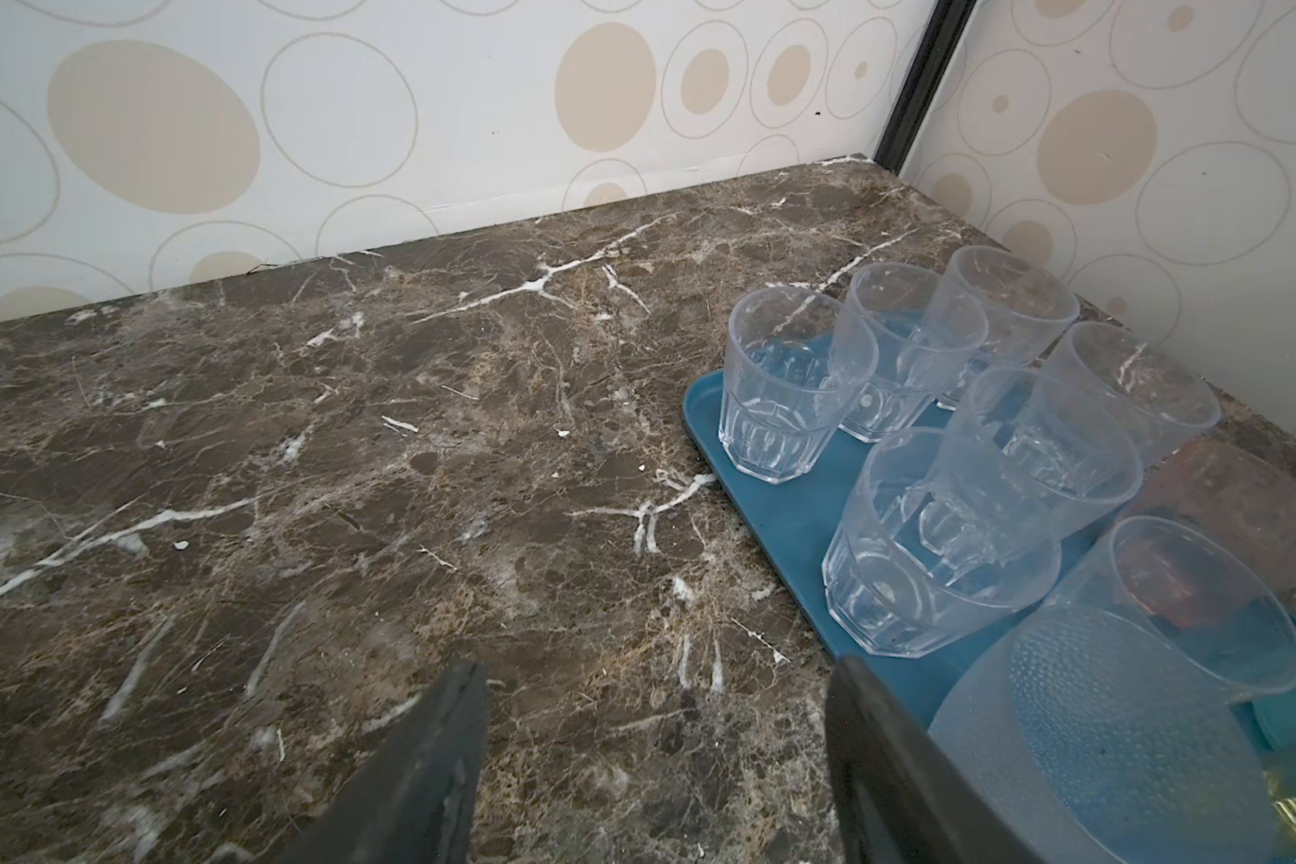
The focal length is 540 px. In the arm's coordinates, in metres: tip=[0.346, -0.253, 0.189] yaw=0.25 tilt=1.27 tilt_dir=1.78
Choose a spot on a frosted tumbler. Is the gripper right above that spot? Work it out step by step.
Frosted tumbler: at (799, 363)
Going straight down, the gripper lands at: (599, 848)
Error right in the image ≈ 0.114 m
Error up in the image ≈ 0.228 m
Image right, in the arm's axes = (cos(yaw), sin(yaw)) = (cos(0.25), sin(0.25)) = (0.969, 0.247)
Image up, in the arm's axes = (-sin(yaw), cos(yaw)) = (-0.247, 0.969)
Move = error right × image right + error up × image up = 0.114 × (0.969, 0.247) + 0.228 × (-0.247, 0.969) = (0.054, 0.249) m
Goal = tip + move = (0.346, -0.253) + (0.054, 0.249) = (0.400, -0.004) m
Length of the move = √(0.054² + 0.249²) = 0.255 m
Lined up (within 0.02 m)? 0.255 ≥ 0.02, so no
